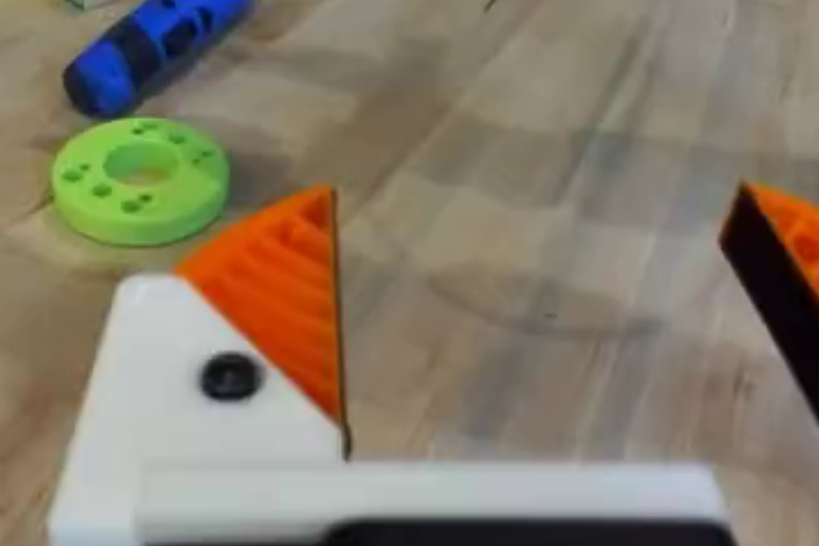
width of the green disc in scene: 8.6 cm.
